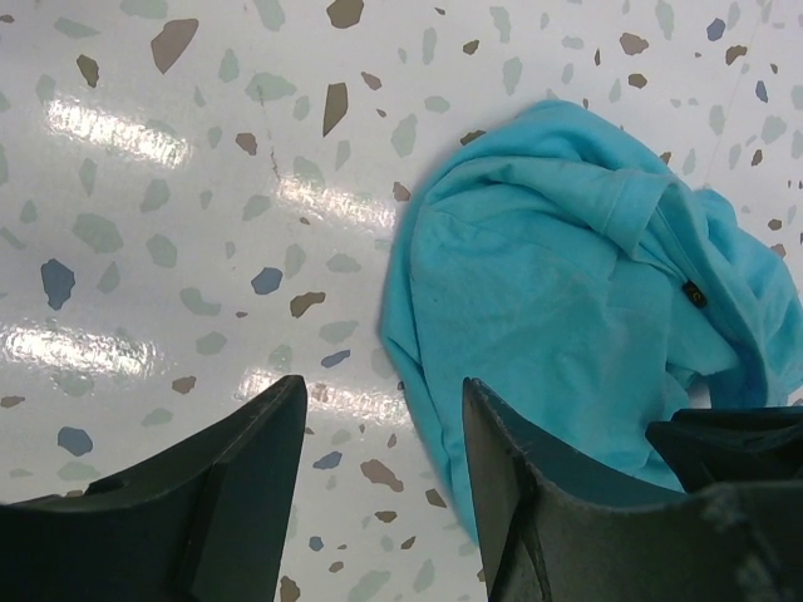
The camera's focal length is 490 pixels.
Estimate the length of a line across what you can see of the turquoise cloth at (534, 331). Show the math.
True size: about 22.7 cm
Edges: (406, 395), (742, 230)
Size in the image = sqrt((742 - 406)^2 + (395 - 230)^2) = 374 px
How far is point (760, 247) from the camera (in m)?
0.304
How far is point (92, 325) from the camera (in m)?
0.219
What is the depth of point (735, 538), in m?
0.033
